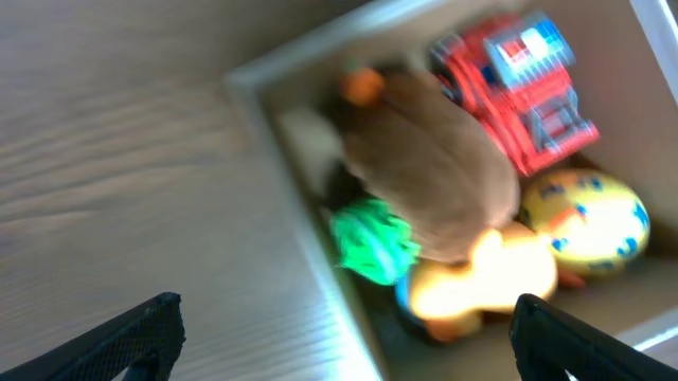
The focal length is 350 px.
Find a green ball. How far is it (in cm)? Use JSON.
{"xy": [377, 248], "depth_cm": 18.8}
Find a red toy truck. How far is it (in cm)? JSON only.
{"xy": [500, 64], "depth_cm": 18.1}
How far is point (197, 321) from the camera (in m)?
0.255
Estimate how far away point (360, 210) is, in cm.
19.6
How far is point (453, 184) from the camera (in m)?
0.162
